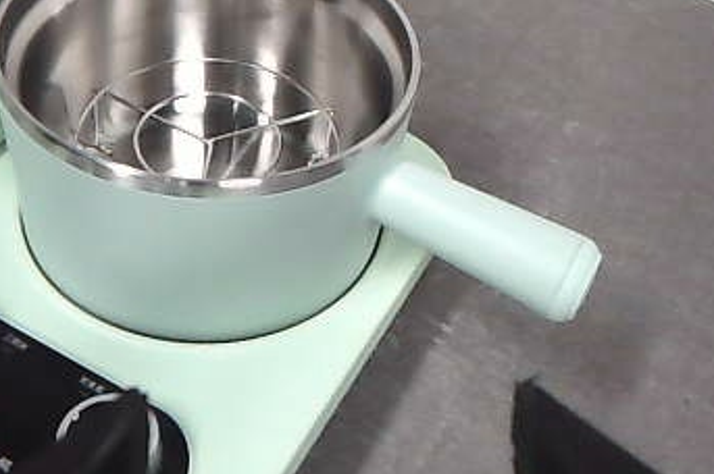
So how far away from us is the pot handle seen at column 527, row 256 in this picture? Answer: About 12.6 inches.
Set the gripper width for the pot handle seen at column 527, row 256: how wide is it? Answer: I'd say 1.1 inches.
What is the longest measurement of the pot handle seen at column 527, row 256? Answer: Somewhere around 3.2 inches.
